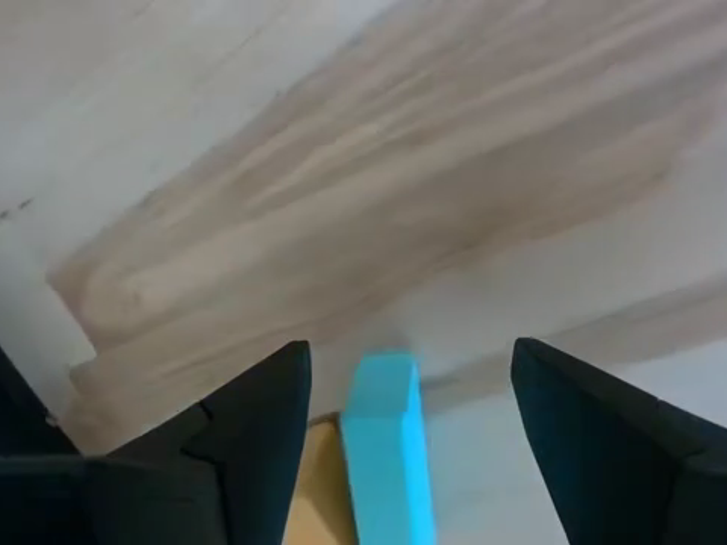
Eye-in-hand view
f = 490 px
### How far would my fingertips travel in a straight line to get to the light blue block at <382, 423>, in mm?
About 14 mm

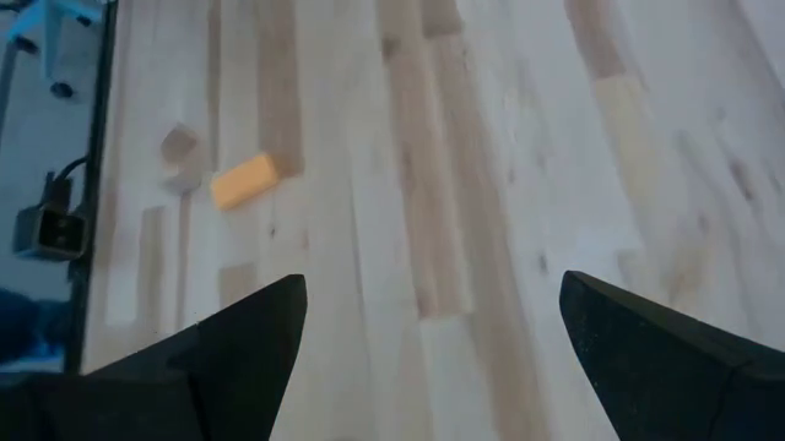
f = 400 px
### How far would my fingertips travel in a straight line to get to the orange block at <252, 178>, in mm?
About 300 mm

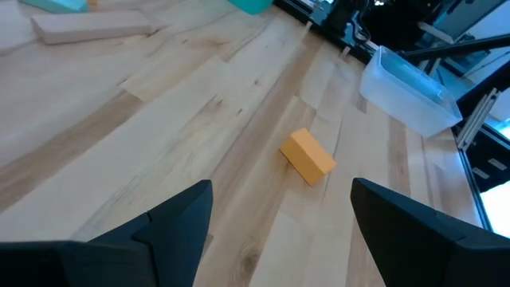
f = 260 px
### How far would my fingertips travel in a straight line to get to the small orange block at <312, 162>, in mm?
About 186 mm

